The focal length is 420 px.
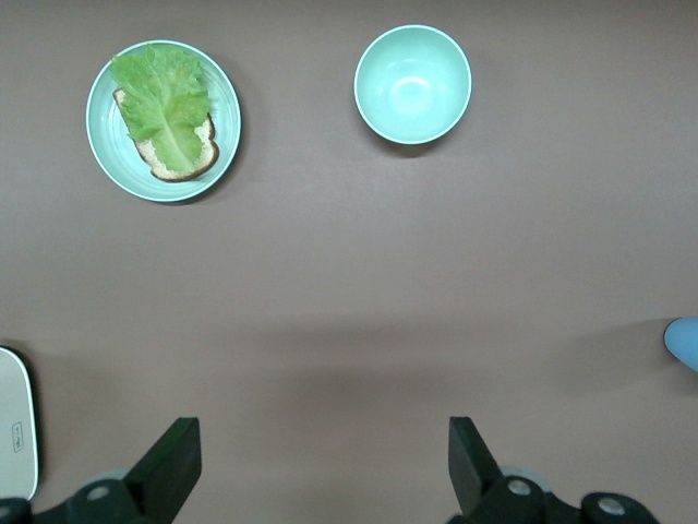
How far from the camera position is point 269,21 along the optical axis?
0.530m

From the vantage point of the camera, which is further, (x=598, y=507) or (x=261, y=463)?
(x=261, y=463)

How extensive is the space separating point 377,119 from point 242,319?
313 mm

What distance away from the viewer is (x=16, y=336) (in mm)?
586

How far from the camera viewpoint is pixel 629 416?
56.2cm

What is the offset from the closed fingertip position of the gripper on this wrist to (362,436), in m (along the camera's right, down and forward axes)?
(0.024, 0.170, 0.415)

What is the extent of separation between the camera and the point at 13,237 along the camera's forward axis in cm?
57.2

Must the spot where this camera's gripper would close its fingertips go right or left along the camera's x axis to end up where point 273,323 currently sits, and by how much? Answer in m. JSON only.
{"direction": "left", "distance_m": 0.096}

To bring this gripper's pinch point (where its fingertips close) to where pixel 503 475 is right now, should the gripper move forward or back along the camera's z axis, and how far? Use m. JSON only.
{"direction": "back", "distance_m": 0.049}

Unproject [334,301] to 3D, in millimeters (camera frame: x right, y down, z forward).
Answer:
(-24, 46, 562)

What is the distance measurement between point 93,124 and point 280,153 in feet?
0.788

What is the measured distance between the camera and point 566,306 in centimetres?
55.0

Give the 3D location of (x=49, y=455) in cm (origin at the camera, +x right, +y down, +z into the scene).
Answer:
(-43.5, 27.2, 60.3)

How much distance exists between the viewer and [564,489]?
22.66 inches

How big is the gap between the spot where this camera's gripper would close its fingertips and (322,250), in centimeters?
40.2

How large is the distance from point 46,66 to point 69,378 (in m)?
0.420

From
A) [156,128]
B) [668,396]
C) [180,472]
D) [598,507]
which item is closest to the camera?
[598,507]

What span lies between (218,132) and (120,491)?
0.508 meters

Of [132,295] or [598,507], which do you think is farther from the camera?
[132,295]

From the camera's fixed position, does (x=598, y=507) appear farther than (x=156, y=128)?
No

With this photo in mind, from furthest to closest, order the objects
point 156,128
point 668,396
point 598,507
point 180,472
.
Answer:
point 668,396, point 156,128, point 180,472, point 598,507

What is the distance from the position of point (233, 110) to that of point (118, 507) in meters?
0.510

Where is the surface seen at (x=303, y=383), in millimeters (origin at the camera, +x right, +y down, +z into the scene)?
(-66, 159, 576)

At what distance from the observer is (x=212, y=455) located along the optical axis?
59.2cm

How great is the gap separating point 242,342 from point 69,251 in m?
0.267

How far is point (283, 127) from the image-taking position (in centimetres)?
54.2

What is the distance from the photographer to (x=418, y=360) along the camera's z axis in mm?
566
